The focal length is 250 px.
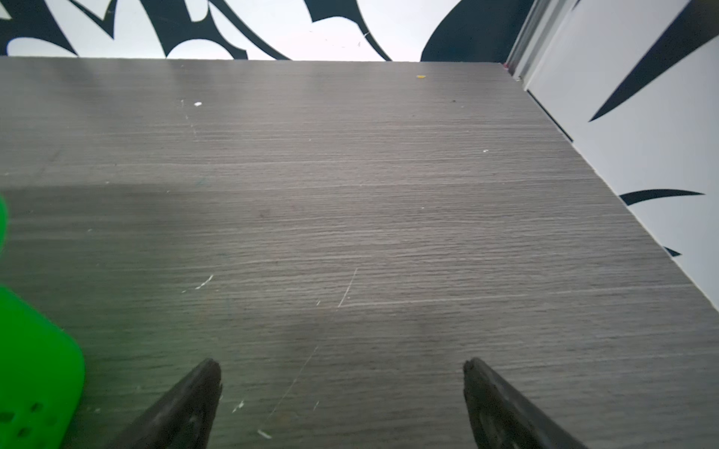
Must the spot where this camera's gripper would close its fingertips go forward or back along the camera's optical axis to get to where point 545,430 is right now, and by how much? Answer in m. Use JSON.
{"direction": "back", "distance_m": 0.034}

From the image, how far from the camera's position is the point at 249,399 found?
0.417ft

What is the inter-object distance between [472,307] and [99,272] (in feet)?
0.79

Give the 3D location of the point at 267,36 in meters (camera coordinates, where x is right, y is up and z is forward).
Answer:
(-0.109, 0.258, 0.364)

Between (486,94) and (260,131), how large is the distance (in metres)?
0.28

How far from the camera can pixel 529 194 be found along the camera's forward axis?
219 millimetres

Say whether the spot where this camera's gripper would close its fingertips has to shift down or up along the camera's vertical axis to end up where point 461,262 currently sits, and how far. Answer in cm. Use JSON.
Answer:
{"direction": "up", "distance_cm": 2.7}

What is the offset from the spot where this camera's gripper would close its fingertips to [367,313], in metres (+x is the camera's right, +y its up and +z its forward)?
(0.016, 0.001, 0.060)

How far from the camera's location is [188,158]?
0.756 ft

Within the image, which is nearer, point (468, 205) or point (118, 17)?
point (468, 205)

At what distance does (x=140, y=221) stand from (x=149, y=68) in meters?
0.26

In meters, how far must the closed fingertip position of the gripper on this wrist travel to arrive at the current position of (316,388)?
0.05

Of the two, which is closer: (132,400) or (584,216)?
(132,400)

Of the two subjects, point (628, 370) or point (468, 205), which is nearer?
point (628, 370)

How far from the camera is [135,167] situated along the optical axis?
0.729 feet

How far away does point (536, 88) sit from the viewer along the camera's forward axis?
38.8 centimetres

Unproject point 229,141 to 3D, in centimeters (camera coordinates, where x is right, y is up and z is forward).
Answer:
(-11.1, 7.9, 24.7)

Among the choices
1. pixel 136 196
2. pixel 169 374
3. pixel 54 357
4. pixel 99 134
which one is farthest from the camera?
pixel 99 134

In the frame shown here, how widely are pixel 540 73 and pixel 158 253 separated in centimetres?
52.8

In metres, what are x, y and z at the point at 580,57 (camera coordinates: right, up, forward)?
(0.303, 0.203, 0.320)

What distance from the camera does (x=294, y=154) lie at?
23.9cm

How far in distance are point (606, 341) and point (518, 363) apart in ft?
0.20

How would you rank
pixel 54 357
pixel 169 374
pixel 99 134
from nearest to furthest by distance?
1. pixel 54 357
2. pixel 169 374
3. pixel 99 134

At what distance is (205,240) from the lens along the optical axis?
181mm

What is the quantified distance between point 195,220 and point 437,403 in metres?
0.19

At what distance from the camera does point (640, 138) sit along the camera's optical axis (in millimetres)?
259

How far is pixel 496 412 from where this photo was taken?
0.244 feet
